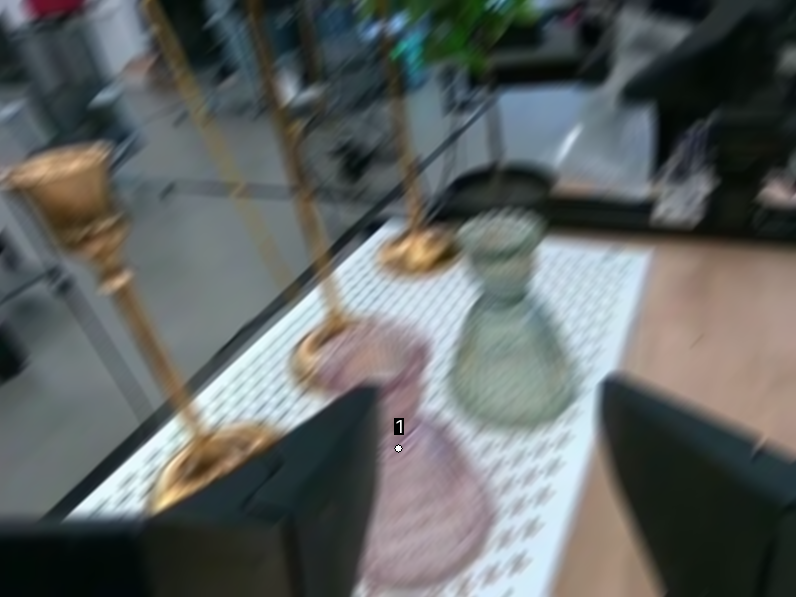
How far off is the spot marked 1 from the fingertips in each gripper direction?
Left 2.4 centimetres / down 5.9 centimetres / forward 6.7 centimetres.

